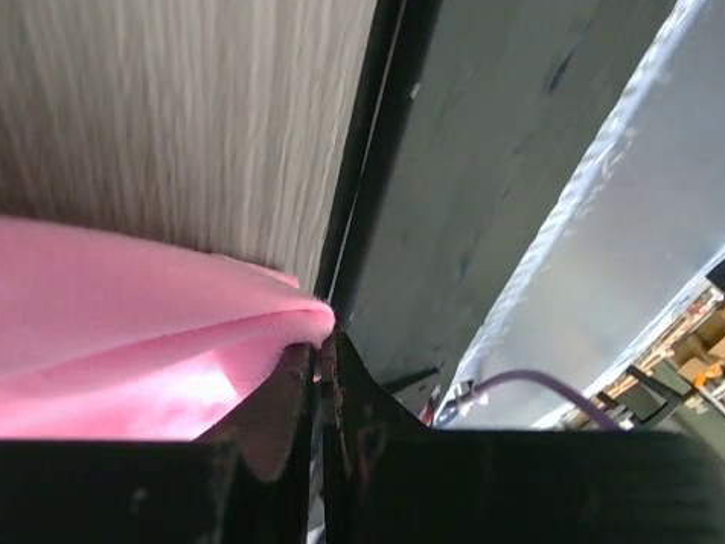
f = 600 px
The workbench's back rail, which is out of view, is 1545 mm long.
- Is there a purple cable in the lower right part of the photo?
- Yes, there is.
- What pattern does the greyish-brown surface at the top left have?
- Fine streaks like wood grain
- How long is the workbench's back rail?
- The workbench's back rail is 1545 mm long.
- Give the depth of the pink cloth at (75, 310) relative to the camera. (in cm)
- 12.9 cm
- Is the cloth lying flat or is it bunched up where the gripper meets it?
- The cloth is bunched up and folded where the gripper meets it.
